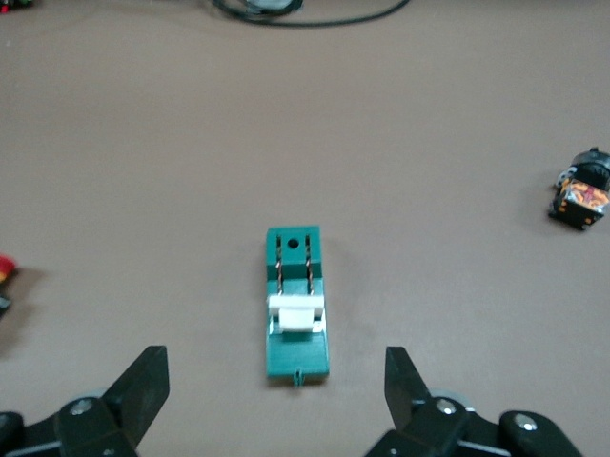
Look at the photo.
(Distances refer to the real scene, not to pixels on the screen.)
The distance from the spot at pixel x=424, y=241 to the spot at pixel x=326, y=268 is 9.1 cm.
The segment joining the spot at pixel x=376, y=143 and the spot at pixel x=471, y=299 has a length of 18.1 cm.
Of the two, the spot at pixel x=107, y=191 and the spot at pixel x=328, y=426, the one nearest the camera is the spot at pixel x=328, y=426.
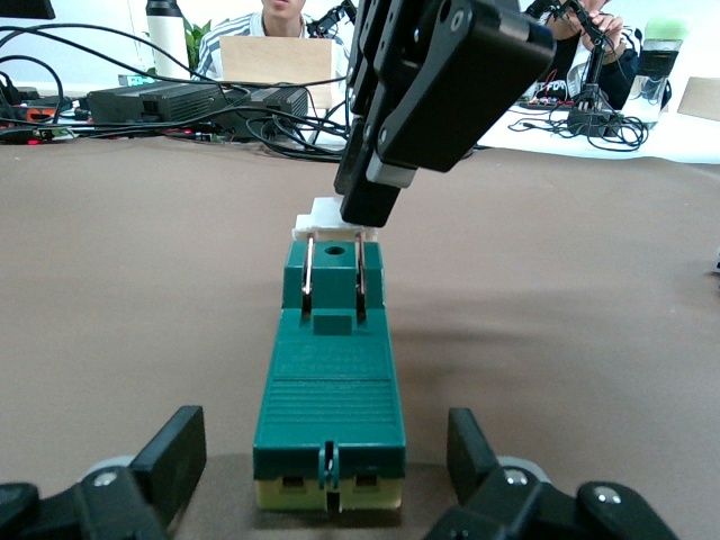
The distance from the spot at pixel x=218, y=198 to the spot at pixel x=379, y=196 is 24.7 cm.
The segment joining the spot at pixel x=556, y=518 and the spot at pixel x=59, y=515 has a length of 11.5 cm.
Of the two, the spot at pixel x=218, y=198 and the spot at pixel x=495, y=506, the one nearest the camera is the spot at pixel x=495, y=506.
